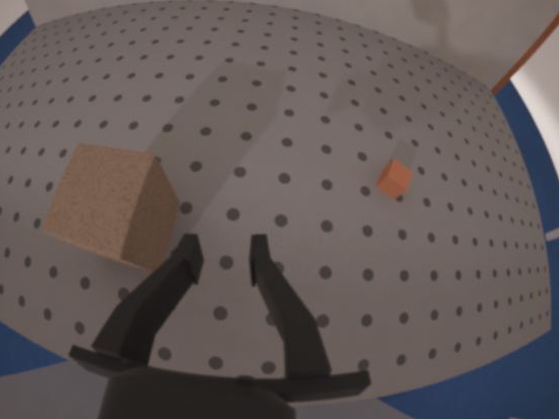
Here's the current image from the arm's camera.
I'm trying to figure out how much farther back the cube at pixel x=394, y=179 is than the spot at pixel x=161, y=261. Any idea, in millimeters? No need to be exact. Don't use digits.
fifty-two millimetres
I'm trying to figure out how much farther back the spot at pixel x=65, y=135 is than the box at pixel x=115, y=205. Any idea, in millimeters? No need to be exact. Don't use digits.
one hundred three millimetres
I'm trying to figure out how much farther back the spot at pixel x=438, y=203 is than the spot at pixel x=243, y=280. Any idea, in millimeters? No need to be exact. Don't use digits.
seventy-one millimetres
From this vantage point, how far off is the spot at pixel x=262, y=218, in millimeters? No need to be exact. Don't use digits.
two hundred forty-nine millimetres
